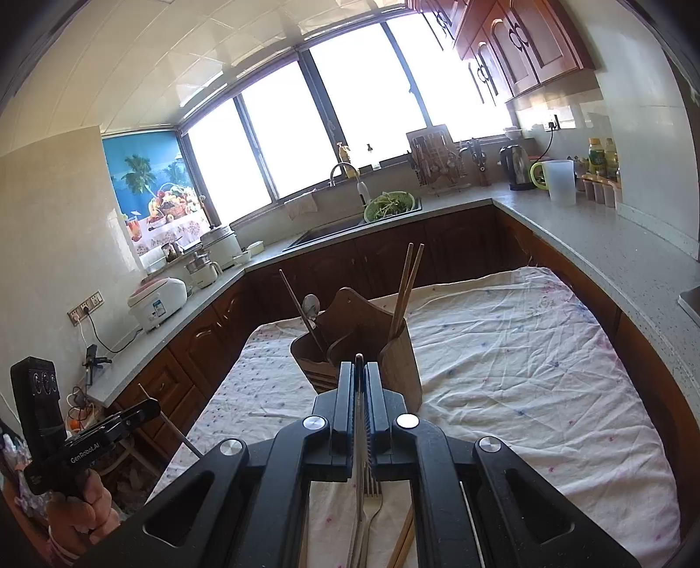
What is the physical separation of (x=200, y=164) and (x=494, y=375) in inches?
106.49

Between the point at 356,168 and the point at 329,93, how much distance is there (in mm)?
737

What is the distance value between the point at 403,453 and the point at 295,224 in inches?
78.45

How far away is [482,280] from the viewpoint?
0.550 meters

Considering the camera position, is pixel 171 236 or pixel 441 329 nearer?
pixel 441 329

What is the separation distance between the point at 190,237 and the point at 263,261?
984 mm

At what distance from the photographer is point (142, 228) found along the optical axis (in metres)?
1.447

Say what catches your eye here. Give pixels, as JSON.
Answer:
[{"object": "slim utensil", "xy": [359, 437]}]

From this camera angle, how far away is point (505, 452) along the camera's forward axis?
0.058 meters

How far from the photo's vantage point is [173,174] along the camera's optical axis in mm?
1749

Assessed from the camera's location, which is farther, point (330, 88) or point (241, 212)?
point (241, 212)

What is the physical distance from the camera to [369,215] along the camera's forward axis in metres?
1.499

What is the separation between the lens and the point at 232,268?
1.663 meters

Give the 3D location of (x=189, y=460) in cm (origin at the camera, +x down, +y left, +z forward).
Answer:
(30.3, 31.5, 36.9)

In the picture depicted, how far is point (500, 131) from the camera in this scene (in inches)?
55.75

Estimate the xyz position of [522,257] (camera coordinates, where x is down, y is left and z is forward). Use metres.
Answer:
(-0.160, -0.621, 0.861)

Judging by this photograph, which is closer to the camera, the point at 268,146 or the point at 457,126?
the point at 457,126

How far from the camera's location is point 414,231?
1238 mm
